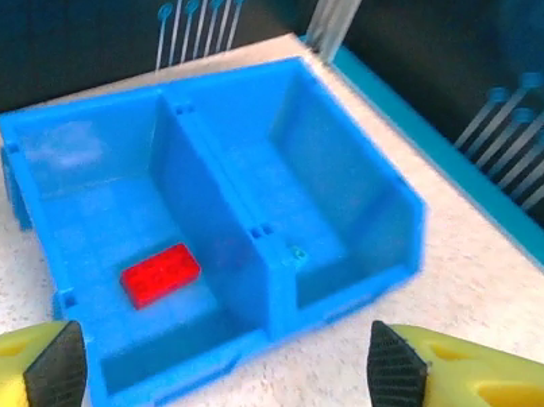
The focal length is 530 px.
| bin (x, y) | (77, 123) |
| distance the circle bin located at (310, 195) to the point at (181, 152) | not visible |
| closer to camera (the point at (274, 7) vs the point at (296, 169)) | the point at (296, 169) |
